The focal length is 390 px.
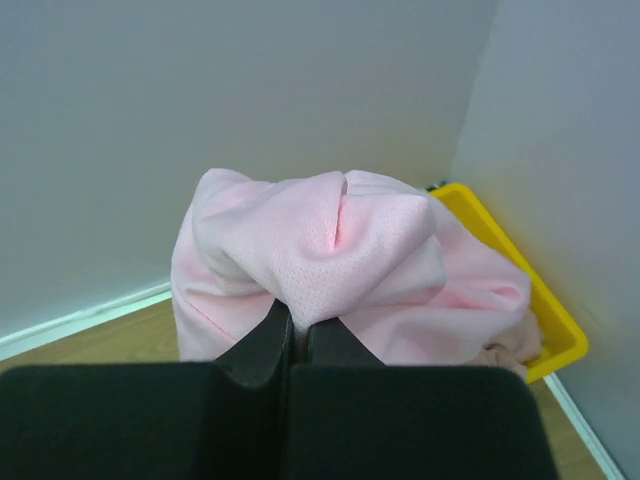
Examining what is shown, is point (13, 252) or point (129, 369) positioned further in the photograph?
point (13, 252)

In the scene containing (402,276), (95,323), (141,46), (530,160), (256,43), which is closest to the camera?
(402,276)

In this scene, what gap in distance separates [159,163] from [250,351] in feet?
1.127

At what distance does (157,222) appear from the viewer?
0.447 metres

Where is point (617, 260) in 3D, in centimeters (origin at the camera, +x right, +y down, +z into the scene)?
(25.9, 1.6, 34.1)

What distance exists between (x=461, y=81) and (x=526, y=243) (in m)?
0.199

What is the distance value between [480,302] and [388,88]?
0.305 m

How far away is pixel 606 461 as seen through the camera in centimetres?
40.8

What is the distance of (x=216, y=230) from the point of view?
139 mm

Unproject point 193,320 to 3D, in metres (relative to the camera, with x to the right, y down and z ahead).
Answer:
(-0.051, 0.031, 0.155)

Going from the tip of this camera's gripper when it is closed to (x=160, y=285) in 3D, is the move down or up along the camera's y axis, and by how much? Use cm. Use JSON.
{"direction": "down", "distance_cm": 4.1}

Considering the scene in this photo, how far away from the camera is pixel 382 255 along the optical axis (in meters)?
0.115

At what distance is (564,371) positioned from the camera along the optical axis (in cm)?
45.3

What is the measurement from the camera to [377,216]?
0.121 m

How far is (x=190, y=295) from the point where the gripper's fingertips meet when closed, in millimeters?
48

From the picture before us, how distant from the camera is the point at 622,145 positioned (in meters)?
0.298

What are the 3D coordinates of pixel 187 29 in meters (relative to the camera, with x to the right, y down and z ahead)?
(-0.101, -0.159, 0.290)

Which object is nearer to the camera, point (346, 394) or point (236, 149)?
point (346, 394)

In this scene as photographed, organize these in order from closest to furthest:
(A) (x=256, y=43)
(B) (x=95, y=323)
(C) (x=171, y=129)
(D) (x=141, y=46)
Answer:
(D) (x=141, y=46), (A) (x=256, y=43), (C) (x=171, y=129), (B) (x=95, y=323)

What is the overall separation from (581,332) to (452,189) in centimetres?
22.0

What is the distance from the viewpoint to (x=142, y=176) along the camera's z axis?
0.387 m

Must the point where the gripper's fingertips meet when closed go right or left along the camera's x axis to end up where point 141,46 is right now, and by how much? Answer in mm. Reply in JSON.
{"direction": "left", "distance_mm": 129}

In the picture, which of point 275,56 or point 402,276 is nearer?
point 402,276

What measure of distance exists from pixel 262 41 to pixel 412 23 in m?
0.138

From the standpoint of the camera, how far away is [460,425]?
0.031 metres

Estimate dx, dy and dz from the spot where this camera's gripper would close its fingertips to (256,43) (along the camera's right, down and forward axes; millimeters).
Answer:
(-48, -181, 168)

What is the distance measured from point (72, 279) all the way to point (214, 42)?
0.346 m
